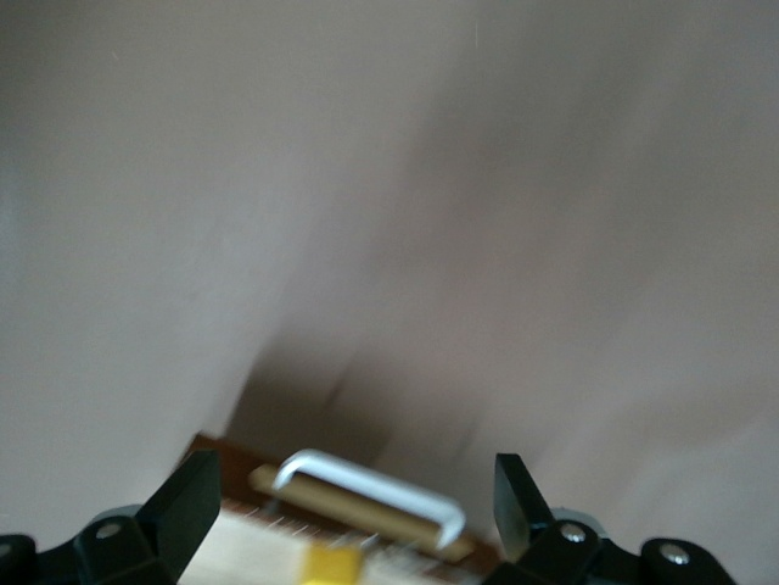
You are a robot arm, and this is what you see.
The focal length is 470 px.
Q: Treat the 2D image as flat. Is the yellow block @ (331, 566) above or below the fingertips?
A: below
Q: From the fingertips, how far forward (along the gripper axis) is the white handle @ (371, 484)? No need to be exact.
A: 9 in
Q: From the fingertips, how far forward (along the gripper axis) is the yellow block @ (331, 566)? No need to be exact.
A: 9 in
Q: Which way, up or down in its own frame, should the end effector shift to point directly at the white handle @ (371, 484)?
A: down
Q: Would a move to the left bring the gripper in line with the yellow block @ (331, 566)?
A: yep
